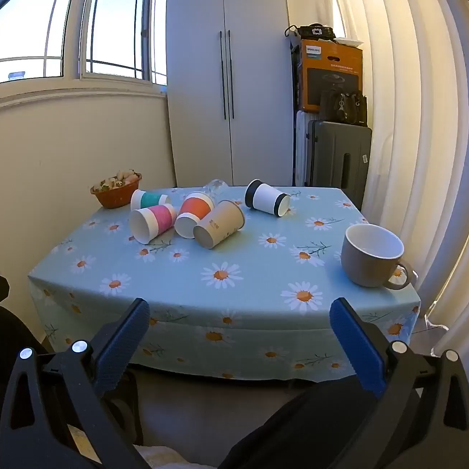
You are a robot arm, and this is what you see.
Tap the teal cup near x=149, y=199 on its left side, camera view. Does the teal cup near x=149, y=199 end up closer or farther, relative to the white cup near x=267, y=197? closer
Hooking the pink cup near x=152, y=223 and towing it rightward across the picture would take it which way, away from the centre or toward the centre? toward the centre
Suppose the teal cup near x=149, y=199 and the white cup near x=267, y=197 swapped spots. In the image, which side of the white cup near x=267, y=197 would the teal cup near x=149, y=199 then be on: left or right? right
